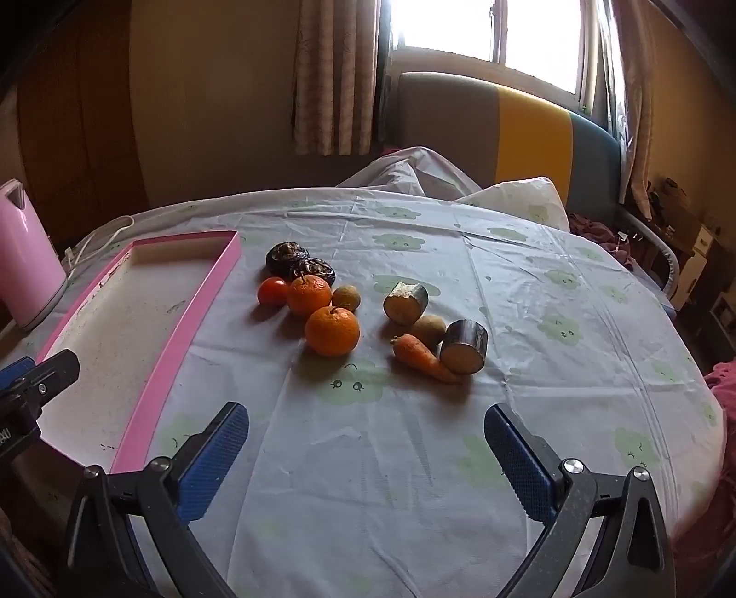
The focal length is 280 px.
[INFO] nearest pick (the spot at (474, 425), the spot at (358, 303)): The spot at (474, 425).
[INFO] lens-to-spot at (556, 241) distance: 16 in.
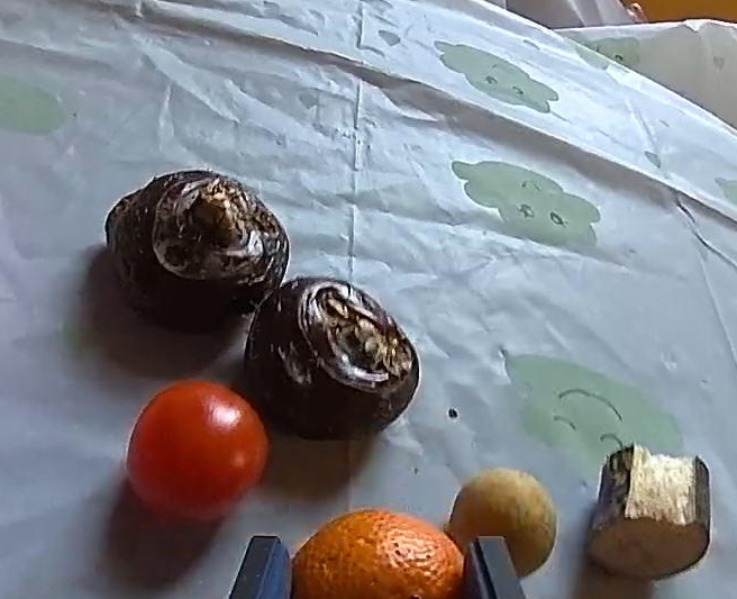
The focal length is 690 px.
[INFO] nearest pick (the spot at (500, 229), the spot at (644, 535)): The spot at (644, 535).
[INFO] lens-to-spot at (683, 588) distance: 7 in.
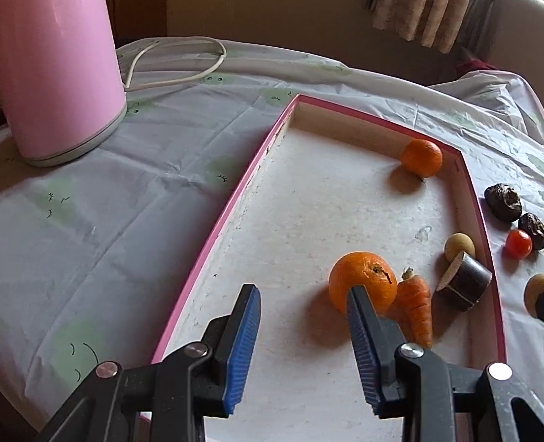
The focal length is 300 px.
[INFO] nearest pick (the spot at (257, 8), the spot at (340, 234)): The spot at (340, 234).
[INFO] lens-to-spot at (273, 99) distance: 13 in.
